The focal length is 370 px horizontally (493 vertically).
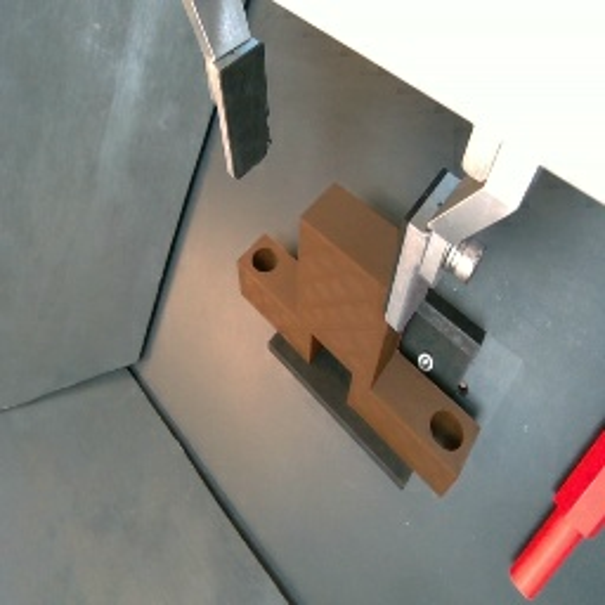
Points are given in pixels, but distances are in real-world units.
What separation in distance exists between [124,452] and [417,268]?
0.356m

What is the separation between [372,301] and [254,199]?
17.2 cm

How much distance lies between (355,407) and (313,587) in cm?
14.5

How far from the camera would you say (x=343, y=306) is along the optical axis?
0.664ft

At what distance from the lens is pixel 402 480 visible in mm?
230

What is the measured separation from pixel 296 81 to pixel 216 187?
104 millimetres

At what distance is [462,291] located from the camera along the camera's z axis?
0.796ft

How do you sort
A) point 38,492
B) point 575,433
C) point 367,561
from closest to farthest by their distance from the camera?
point 575,433 < point 367,561 < point 38,492

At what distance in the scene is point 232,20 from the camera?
135 millimetres

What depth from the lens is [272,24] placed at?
12.00 inches

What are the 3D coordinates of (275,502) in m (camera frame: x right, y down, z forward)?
(-0.018, 0.134, 0.327)

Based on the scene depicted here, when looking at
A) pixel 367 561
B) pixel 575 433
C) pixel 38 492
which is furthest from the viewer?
pixel 38 492

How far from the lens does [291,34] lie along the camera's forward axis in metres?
0.297

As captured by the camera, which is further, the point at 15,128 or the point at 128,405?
the point at 128,405

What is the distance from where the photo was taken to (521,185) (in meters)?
0.090

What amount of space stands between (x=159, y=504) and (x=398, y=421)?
0.252m

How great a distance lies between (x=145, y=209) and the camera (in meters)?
0.352

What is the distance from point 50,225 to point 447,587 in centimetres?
40.5

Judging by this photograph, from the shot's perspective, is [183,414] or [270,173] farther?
[183,414]

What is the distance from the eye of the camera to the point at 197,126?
334 mm

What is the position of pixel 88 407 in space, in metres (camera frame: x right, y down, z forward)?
(-0.225, 0.086, 0.397)

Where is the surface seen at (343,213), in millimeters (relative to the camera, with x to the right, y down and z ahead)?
(25, -35, 196)
